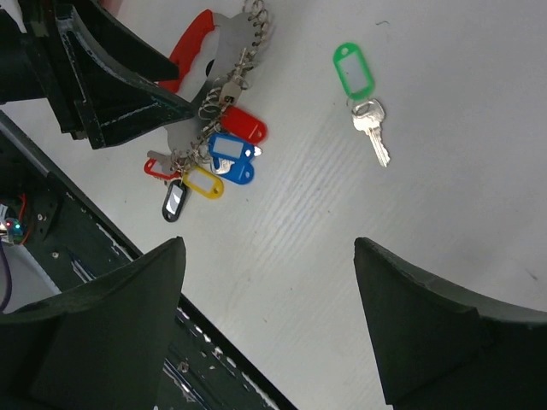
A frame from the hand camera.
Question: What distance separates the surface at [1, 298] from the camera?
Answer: 0.475 m.

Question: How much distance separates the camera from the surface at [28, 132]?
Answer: 0.460 m.

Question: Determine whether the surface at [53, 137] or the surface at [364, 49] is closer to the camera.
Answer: The surface at [364, 49].

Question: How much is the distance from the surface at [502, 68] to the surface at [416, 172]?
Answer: 0.086 m.

